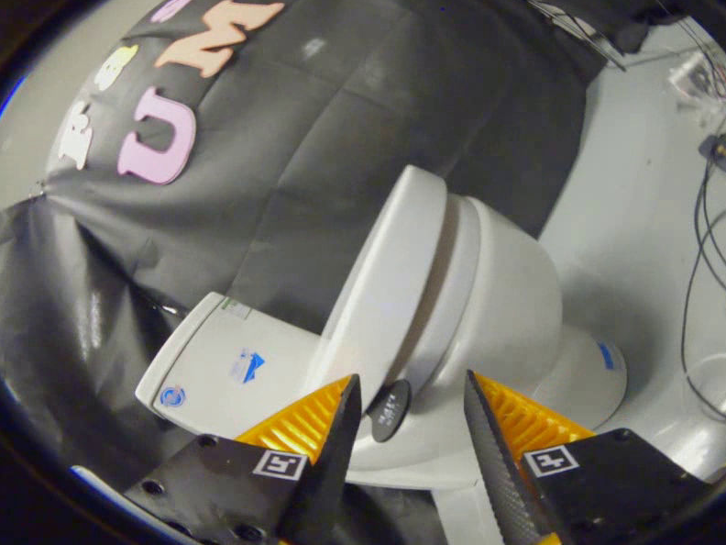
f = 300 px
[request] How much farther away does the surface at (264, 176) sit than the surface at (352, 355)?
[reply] 0.51 m
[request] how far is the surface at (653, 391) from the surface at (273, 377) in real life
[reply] 0.60 m
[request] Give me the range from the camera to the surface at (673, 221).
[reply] 0.30 m
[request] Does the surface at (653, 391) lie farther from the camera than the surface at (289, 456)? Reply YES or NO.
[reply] YES
